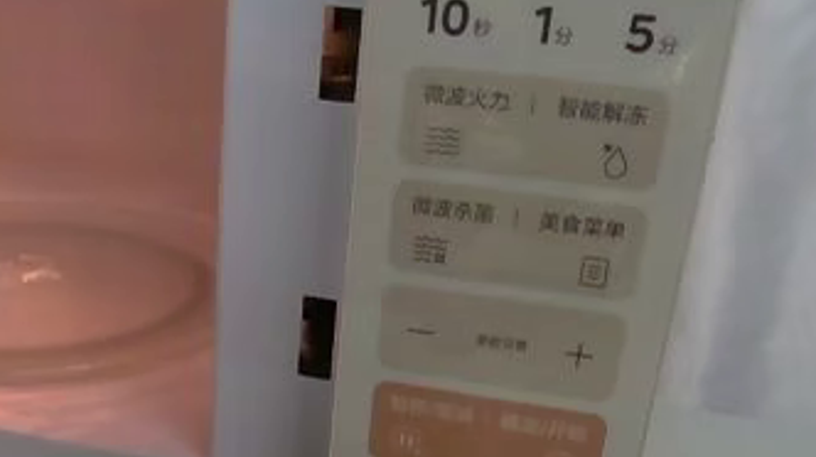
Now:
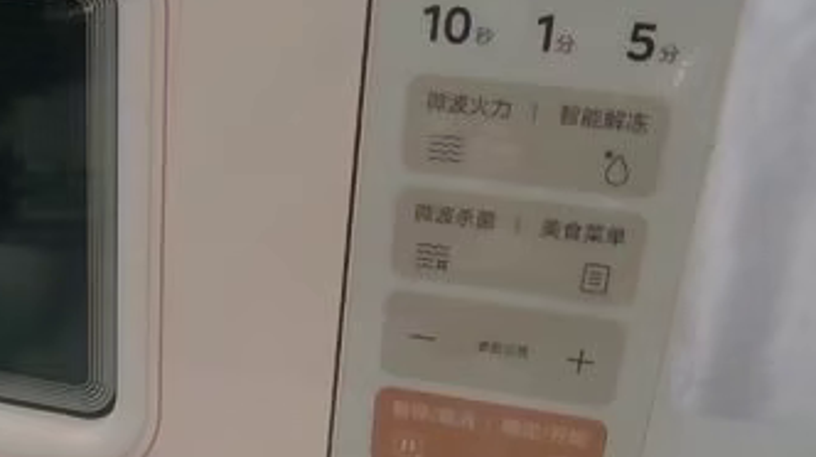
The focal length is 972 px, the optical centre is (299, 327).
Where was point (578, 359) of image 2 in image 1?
[577, 354]
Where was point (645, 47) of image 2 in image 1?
[643, 39]
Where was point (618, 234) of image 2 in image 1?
[617, 228]
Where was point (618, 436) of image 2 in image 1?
[616, 431]
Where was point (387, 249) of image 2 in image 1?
[384, 243]
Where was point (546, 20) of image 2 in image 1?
[544, 12]
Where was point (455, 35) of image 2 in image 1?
[453, 27]
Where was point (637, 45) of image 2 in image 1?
[636, 37]
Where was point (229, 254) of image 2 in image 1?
[226, 248]
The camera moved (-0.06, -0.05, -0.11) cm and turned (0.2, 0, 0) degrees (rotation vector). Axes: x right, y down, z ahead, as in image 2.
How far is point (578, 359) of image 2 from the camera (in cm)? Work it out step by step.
Same point in image 1: (577, 354)
Lens distortion: small
With the camera's turn undone = (577, 354) rotated by (-0.2, 0, 0) degrees = (577, 357)
Shift in y = 357 − 359 = -2 px, too small to triangulate
Depth ≈ 23.3 cm
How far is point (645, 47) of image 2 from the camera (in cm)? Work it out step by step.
Same point in image 1: (643, 39)
Lens distortion: small
With the camera's turn undone = (643, 39) rotated by (-0.2, 0, 0) degrees = (643, 43)
Shift in y = 43 − 47 = -4 px, too small to triangulate
Depth ≈ 20.6 cm
